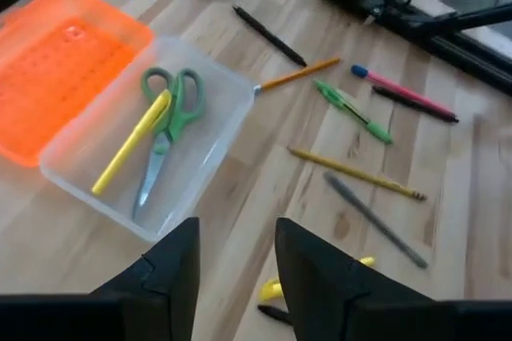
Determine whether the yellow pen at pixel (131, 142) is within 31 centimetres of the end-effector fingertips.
yes
